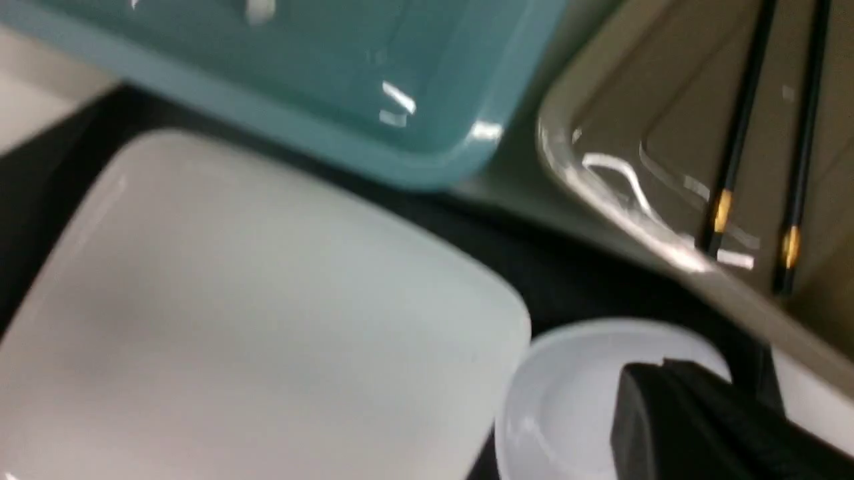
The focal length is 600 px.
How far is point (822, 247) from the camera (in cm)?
35.2
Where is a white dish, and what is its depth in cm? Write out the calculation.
Pixel: (259, 337)
Edge pixels: (22, 306), (524, 306)
Size in the image = 524 - 22 = 502 px
True size ≈ 26.0 cm
Distance = focal length * true size / size in the image = 600 * 26.0 / 502 = 31.1 cm
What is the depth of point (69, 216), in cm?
31.2
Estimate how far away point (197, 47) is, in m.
0.319
